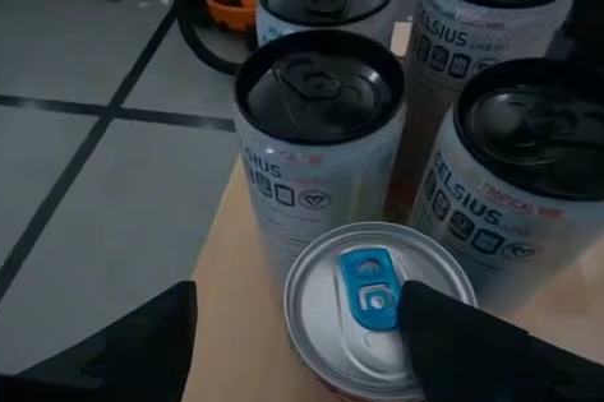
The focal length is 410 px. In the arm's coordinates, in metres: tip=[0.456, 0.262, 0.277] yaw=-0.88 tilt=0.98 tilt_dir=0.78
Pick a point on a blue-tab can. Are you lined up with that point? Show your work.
Blue-tab can: pixel (379, 300)
Spot straight below the gripper: (311, 312)
Gap right in the picture: about 0.019 m
Gap up in the picture: about 0.001 m
Picture right, in the arm's axes = (cos(yaw), sin(yaw)) = (cos(-0.88), sin(-0.88)) = (0.637, -0.771)
Picture up, in the arm's axes = (-sin(yaw), cos(yaw)) = (0.771, 0.637)
Move = gap right * picture right + gap up * picture up = 0.019 * (0.637, -0.771) + 0.001 * (0.771, 0.637) = (0.013, -0.014) m
Target = tip + move = (0.456, 0.262) + (0.013, -0.014) = (0.469, 0.248) m
Distance to move = sqrt(0.013^2 + (-0.014)^2) = 0.019 m
Lined up (within 0.02 m)? 0.019 < 0.02, so yes
